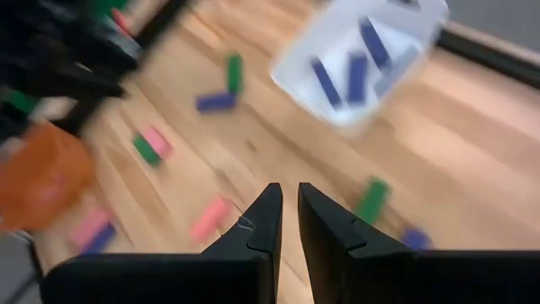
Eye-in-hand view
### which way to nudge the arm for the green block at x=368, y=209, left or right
right

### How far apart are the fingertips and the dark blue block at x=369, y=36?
around 36.9 centimeters

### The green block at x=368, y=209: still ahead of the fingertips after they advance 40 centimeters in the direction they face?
no

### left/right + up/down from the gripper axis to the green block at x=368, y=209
right 11.0 centimeters; down 12.8 centimeters

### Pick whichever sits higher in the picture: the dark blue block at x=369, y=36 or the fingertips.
the dark blue block at x=369, y=36

